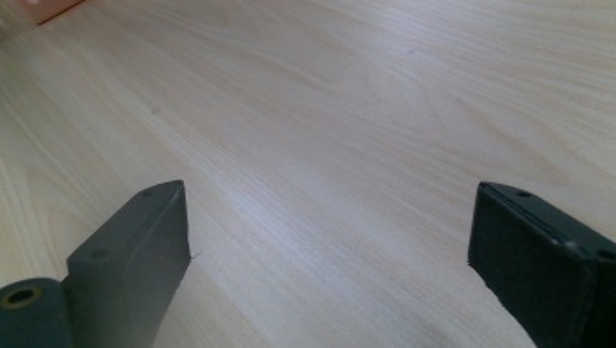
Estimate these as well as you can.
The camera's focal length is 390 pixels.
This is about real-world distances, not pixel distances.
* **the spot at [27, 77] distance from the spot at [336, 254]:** 289mm
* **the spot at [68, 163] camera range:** 226mm
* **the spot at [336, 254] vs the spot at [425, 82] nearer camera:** the spot at [336, 254]
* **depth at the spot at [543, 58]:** 215mm
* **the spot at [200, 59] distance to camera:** 269mm
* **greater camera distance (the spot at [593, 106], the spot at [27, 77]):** the spot at [27, 77]
